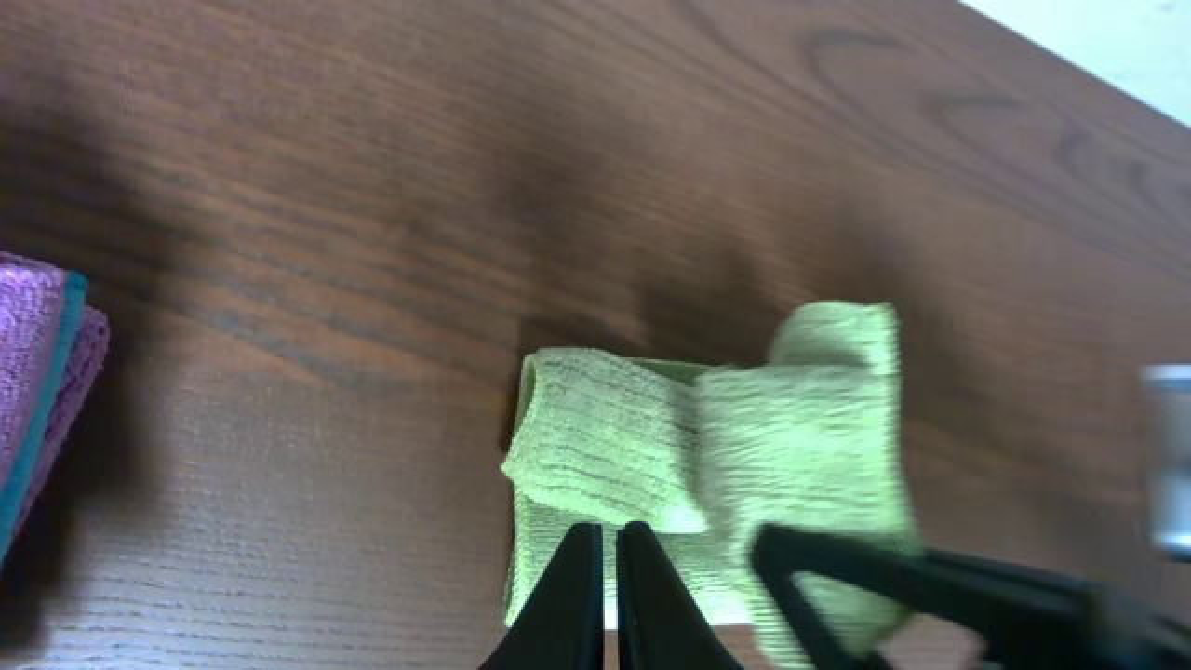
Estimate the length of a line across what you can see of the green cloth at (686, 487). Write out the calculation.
Real size ~ 13.2 cm
Opposite edges: (515, 492), (902, 482)
Apparent size = sqrt((902 - 515)**2 + (492 - 482)**2) = 387 px
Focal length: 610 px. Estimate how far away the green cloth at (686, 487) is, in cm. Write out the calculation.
Depth = focal length * real size / apparent size = 610 * 13.2 / 387 = 20.8 cm
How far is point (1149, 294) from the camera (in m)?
0.456
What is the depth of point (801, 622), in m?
0.169
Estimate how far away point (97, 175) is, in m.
0.212
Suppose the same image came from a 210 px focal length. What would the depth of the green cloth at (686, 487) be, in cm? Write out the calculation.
Depth = focal length * real size / apparent size = 210 * 13.2 / 387 = 7.2 cm
